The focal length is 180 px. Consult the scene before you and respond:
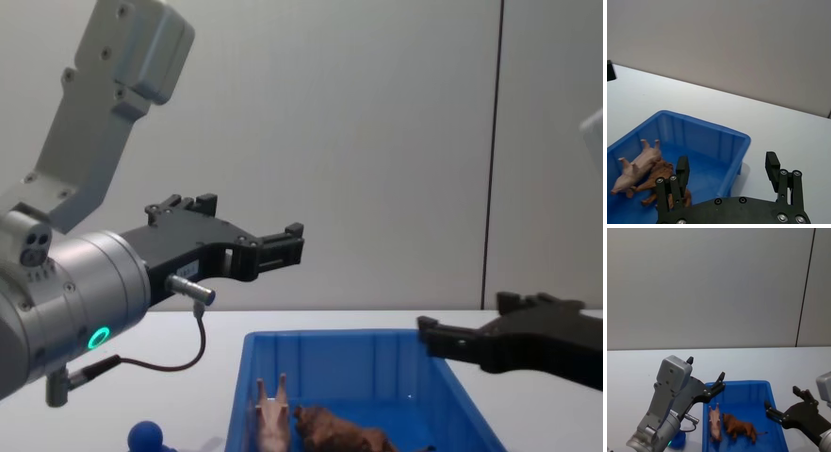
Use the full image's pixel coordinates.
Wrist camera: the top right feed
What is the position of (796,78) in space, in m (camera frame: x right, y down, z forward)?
(0.200, -0.087, 0.470)

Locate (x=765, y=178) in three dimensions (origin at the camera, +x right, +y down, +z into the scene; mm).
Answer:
(80, 114, 311)

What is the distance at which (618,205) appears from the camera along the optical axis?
0.26m

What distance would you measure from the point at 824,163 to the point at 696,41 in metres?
0.45

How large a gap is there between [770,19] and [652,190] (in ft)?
1.43

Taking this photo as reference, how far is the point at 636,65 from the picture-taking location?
27.04 inches

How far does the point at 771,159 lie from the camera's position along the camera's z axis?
6.06 inches

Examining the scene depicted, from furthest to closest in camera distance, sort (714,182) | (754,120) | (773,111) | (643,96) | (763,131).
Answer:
(643,96) > (773,111) > (754,120) > (763,131) > (714,182)

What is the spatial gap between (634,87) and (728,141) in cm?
39.7

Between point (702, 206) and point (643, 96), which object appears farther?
point (643, 96)

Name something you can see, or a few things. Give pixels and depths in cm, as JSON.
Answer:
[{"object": "pink doll", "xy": [639, 165], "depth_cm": 27.4}]

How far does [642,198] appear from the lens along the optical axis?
0.27 meters

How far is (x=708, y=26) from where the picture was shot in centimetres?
50.2

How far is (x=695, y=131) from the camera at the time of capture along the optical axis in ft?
1.07

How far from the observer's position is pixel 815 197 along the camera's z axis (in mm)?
284

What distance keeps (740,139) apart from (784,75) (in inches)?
10.68

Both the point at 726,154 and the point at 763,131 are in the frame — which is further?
the point at 763,131

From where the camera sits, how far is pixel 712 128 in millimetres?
309
